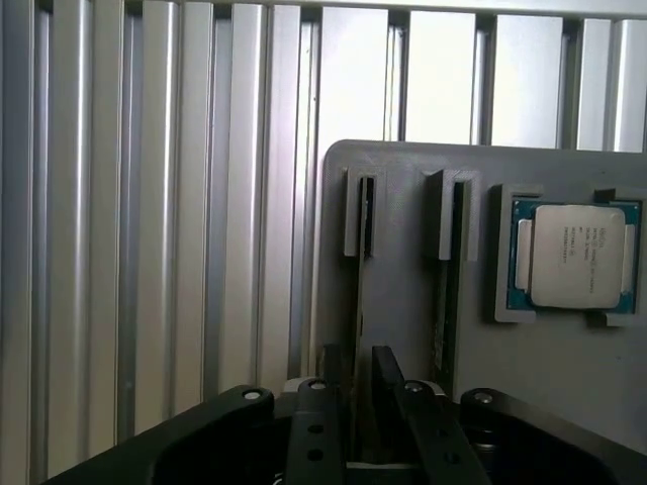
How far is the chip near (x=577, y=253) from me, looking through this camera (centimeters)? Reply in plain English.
Close to 16.1 cm.

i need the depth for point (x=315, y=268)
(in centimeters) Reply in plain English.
18.1 cm from the camera.

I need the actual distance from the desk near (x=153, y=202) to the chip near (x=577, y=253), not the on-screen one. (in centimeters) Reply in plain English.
About 18.4 cm, straight-line.

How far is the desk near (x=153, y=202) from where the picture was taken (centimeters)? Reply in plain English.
18.1 cm or so.

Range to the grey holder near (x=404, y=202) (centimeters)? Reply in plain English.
17.4 cm.

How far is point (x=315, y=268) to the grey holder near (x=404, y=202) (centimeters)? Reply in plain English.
Around 4.9 cm.

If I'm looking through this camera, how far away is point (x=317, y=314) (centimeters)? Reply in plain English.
I'd estimate 18.0 cm.

